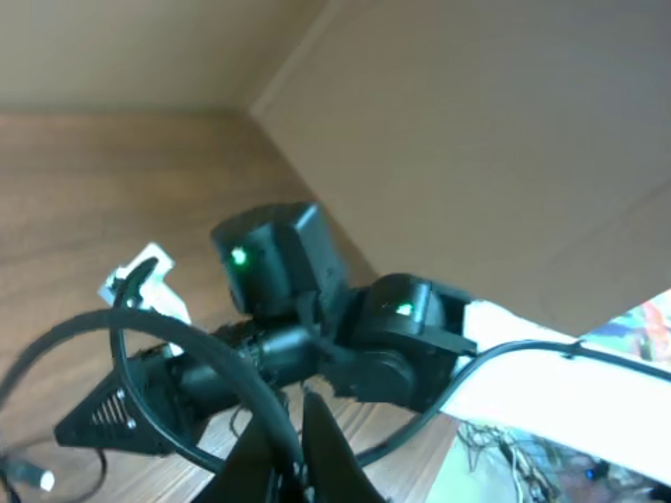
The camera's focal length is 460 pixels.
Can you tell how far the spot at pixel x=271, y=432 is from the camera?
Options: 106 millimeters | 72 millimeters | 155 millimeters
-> 72 millimeters
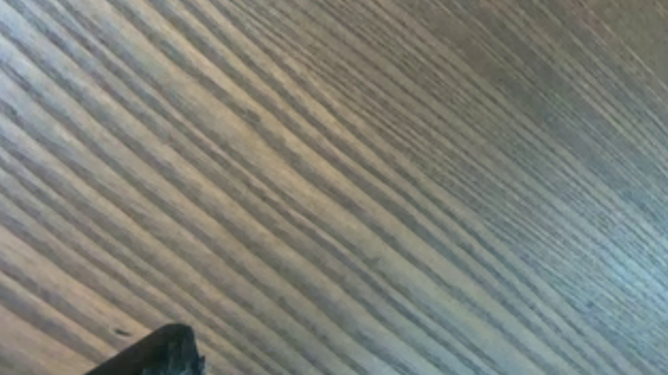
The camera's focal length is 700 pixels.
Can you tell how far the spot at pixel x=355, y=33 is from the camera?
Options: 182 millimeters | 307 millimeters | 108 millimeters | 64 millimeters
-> 182 millimeters
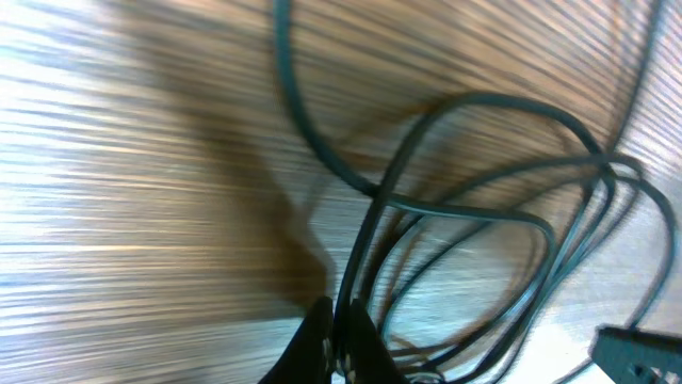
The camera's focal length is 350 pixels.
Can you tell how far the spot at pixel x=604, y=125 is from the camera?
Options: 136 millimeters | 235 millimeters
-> 136 millimeters
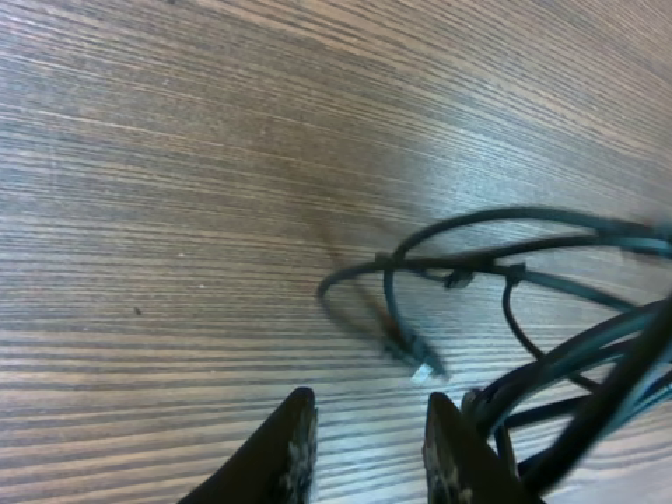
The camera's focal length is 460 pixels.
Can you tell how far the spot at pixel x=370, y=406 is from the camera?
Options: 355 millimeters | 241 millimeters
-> 241 millimeters
